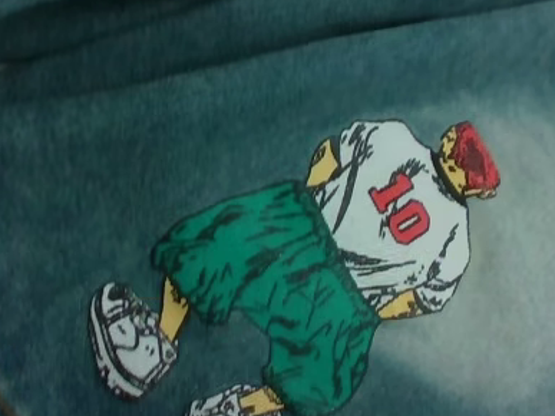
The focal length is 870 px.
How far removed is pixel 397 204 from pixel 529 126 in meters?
0.081

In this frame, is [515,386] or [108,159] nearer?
[108,159]

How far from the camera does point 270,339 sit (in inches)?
8.41

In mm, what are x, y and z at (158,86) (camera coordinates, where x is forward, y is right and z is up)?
(203, -28, 28)

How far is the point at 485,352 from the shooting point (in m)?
0.264

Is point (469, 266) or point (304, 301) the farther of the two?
point (469, 266)

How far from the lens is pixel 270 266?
0.222m

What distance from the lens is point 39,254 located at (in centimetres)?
18.1

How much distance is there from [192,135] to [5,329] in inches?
2.62

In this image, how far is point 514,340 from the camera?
27.4 cm

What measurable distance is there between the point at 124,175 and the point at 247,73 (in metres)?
0.044

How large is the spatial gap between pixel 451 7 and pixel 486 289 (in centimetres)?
8.9

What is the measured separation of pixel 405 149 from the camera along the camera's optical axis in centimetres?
27.2

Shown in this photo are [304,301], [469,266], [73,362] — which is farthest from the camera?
[469,266]

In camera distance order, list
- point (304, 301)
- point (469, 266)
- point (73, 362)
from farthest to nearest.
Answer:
point (469, 266) → point (304, 301) → point (73, 362)

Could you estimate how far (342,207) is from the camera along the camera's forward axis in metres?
0.246

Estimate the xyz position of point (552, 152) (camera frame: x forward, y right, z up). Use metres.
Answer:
(0.321, 0.097, 0.019)

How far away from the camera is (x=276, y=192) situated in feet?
0.758

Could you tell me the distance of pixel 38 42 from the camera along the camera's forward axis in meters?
0.191

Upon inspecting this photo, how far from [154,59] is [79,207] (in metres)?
0.043

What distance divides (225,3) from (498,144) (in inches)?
4.78

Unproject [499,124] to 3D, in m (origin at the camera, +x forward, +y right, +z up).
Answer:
(0.306, 0.075, 0.028)
